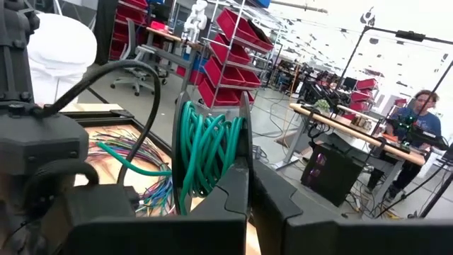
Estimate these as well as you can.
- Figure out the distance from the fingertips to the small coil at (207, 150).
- 2.2cm.
